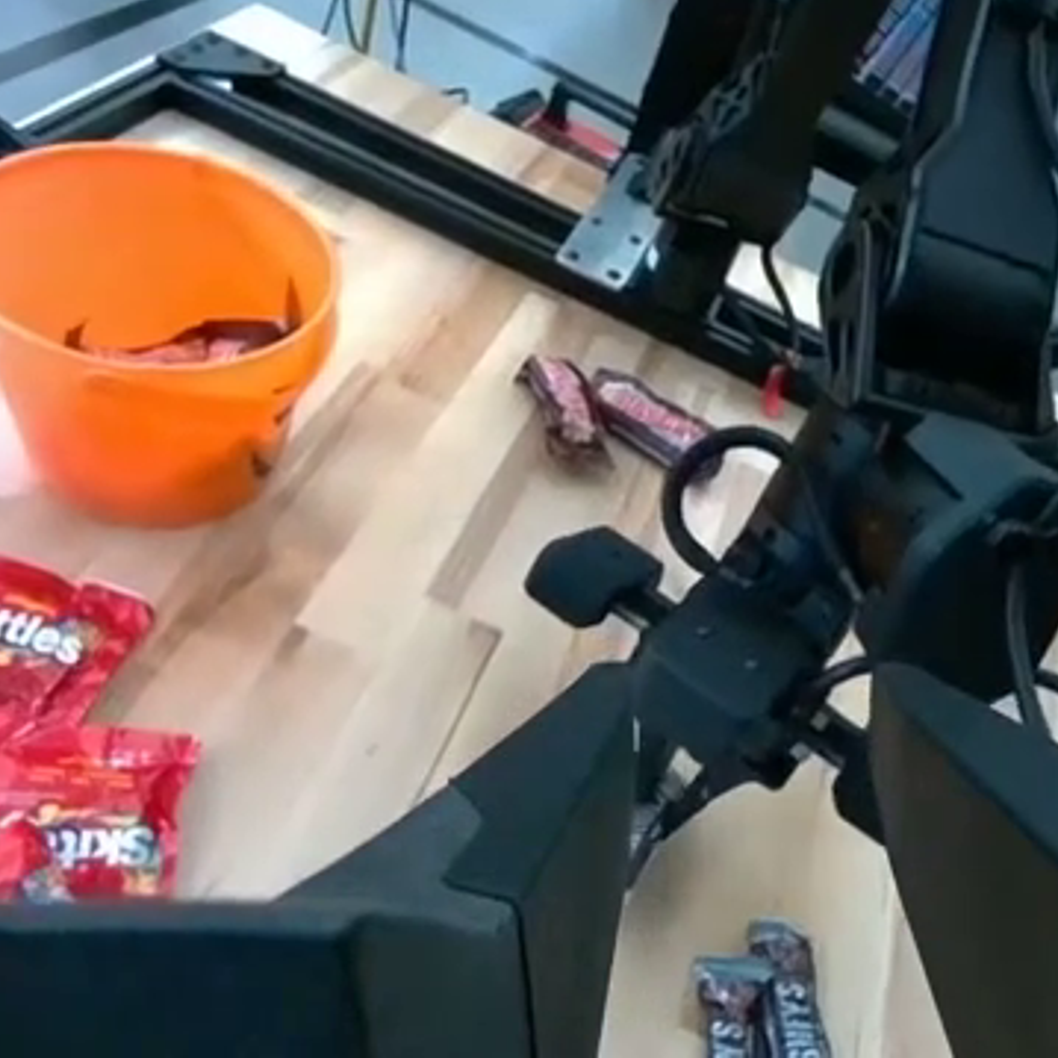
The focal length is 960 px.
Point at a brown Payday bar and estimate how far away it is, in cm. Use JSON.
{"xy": [552, 378], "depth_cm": 57.0}
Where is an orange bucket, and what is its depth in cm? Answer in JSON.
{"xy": [119, 237], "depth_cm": 44.0}
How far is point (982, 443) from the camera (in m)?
0.29
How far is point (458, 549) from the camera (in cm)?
49.1
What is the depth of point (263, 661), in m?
0.41
